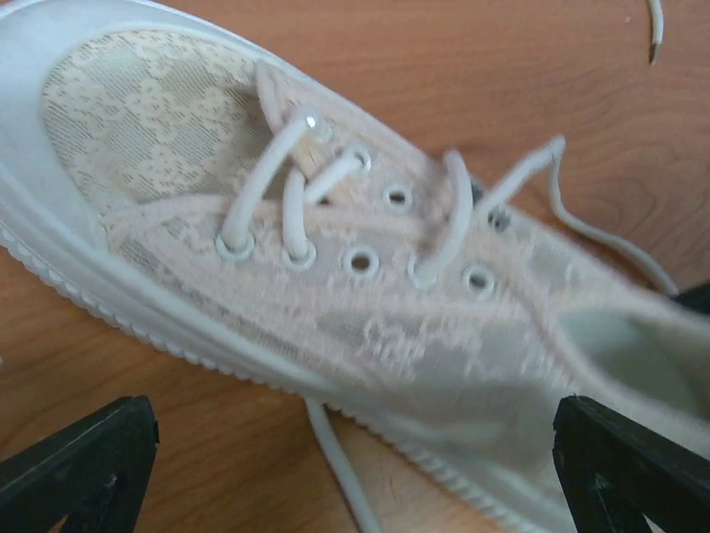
* **the spot at <469, 51> observed depth (centimetres):** 23.2
* **measured distance the spot at <80, 238> to the spot at <525, 78> (centimetres):** 23.2
* **which nearer the spot at <525, 78> vs the spot at <449, 412>:** spot at <449, 412>
* **the spot at <80, 238> depth estimate (centimetres):** 10.2
* **estimated depth of the spot at <269, 262> (centimetres):** 10.2
* **camera range to the spot at <429, 80> (centimetres):** 21.6
* **viewer distance to the spot at <677, 192> (centimetres):** 24.4
